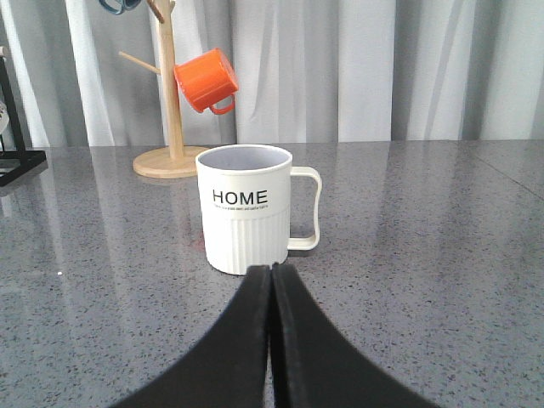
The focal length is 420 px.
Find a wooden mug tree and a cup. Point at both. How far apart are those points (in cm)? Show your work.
Wooden mug tree: pixel (172, 161), depth ≈ 62.8 cm
Cup: pixel (206, 78), depth ≈ 57.5 cm
Difference across the image ≈ 12.5 cm
Depth difference = 62.8 - 57.5 = 5.3 cm
Distance = √(difference across the image² + depth difference²) = √(12.5² + 5.3²) = 13.6 cm
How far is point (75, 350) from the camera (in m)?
0.282
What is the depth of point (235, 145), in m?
0.392
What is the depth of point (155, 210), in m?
0.491
